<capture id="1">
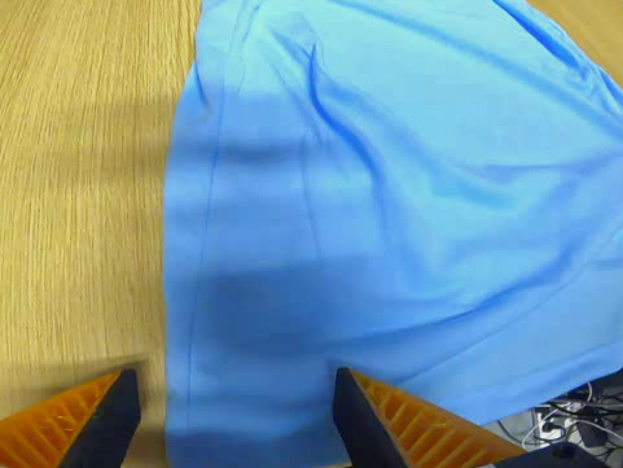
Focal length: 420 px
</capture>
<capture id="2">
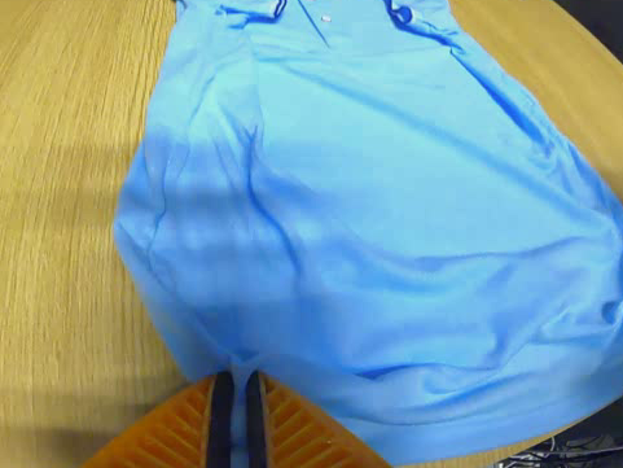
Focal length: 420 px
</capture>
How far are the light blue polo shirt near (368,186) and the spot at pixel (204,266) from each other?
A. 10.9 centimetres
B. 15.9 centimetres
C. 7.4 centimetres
A
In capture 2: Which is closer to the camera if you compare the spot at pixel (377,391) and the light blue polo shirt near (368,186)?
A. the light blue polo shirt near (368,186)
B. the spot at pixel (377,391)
B
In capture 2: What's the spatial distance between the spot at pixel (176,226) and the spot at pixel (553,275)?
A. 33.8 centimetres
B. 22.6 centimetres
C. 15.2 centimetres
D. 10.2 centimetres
B
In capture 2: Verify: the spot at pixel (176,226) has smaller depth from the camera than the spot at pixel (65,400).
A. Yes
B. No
B
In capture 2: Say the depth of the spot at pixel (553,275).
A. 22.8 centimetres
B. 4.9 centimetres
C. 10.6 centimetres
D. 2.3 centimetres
A
